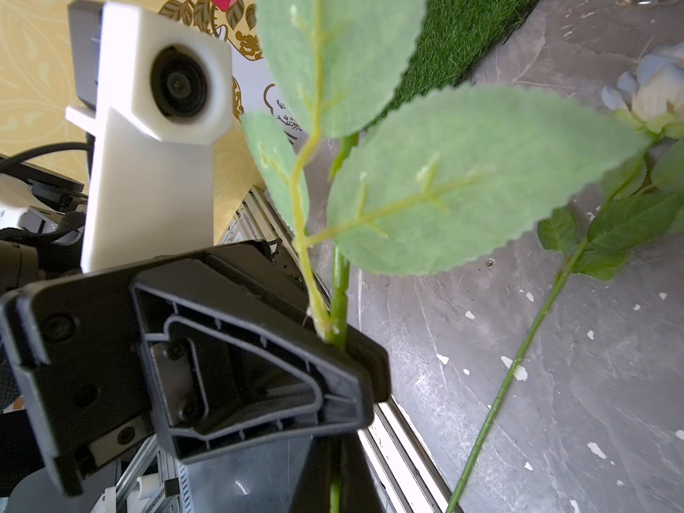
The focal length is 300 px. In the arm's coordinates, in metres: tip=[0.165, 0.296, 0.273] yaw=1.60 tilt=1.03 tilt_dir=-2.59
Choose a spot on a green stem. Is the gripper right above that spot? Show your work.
Green stem: at (583, 245)
Where the gripper would land: (512, 411)
Gap right in the picture ≈ 0.085 m
Gap up in the picture ≈ 0.134 m
Picture right, in the arm's axes = (cos(yaw), sin(yaw)) = (cos(1.60), sin(1.60)) = (-0.029, 1.000)
Picture up, in the arm's axes = (-sin(yaw), cos(yaw)) = (-1.000, -0.029)
Move = gap right × picture right + gap up × picture up = 0.085 × (-0.029, 1.000) + 0.134 × (-1.000, -0.029) = (-0.136, 0.081) m
Target = tip + move = (0.165, 0.296) + (-0.136, 0.081) = (0.029, 0.377) m
Distance to move = √((-0.136)² + 0.081²) = 0.158 m
Lined up (within 0.02 m)? 0.158 ≥ 0.02, so no
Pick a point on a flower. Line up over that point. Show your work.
Flower: at (669, 86)
Where the gripper would land: (512, 411)
Gap right in the picture ≈ 0.155 m
Gap up in the picture ≈ 0.213 m
Picture right, in the arm's axes = (cos(yaw), sin(yaw)) = (cos(1.60), sin(1.60)) = (-0.029, 1.000)
Picture up, in the arm's axes = (-sin(yaw), cos(yaw)) = (-1.000, -0.029)
Move = gap right × picture right + gap up × picture up = 0.155 × (-0.029, 1.000) + 0.213 × (-1.000, -0.029) = (-0.217, 0.149) m
Target = tip + move = (0.165, 0.296) + (-0.217, 0.149) = (-0.052, 0.445) m
Distance to move = √((-0.217)² + 0.149²) = 0.263 m
Lined up to begin with (within 0.02 m)? 0.263 ≥ 0.02, so no
